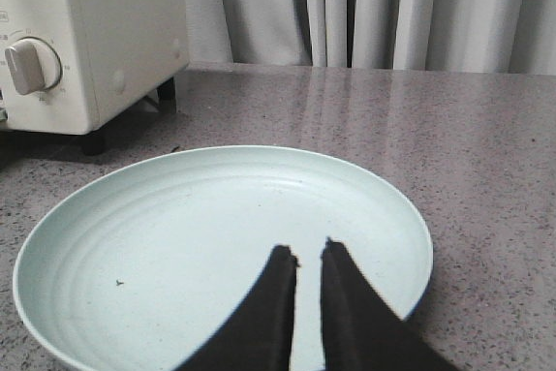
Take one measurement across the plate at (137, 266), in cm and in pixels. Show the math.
True span ≈ 18.5 cm
Edge pixels: (14, 269), (430, 267)
Span in pixels = √((430 − 14)² + (269 − 267)²) = 416 px
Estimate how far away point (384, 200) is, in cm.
28.2
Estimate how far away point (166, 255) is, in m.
0.261
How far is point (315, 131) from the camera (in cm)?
43.9
